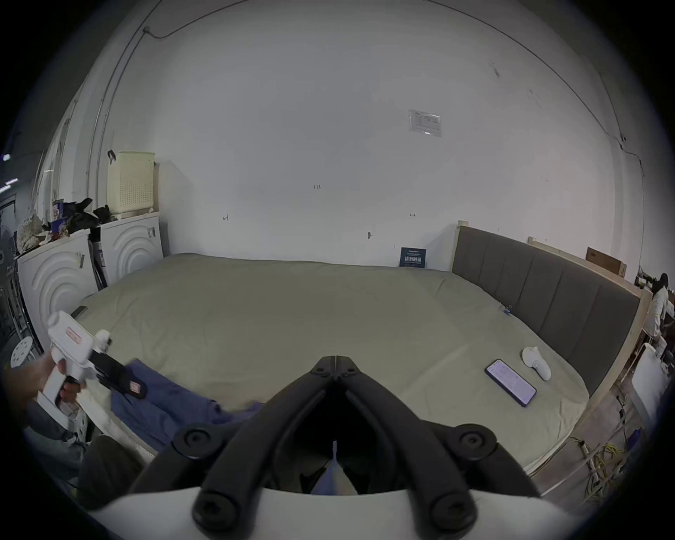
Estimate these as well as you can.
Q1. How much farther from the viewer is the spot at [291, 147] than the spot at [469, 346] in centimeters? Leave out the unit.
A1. 58.8

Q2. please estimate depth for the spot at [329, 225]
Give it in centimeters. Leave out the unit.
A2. 122.0

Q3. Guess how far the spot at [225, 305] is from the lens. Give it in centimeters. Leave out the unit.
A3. 64.5

